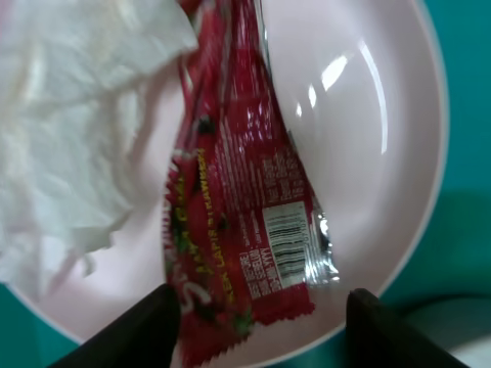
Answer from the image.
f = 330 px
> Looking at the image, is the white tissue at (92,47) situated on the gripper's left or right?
Left, as far as I can tell.
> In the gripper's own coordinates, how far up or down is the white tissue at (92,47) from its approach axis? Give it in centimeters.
Shift 6.5 centimeters up.
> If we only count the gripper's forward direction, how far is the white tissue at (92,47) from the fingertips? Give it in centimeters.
5.0 centimeters along the approach axis.
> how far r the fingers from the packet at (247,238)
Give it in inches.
About 1.5 inches from the packet at (247,238).
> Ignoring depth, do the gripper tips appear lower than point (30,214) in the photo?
Yes.
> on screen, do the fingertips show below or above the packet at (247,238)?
In the photo, the fingertips are below the packet at (247,238).
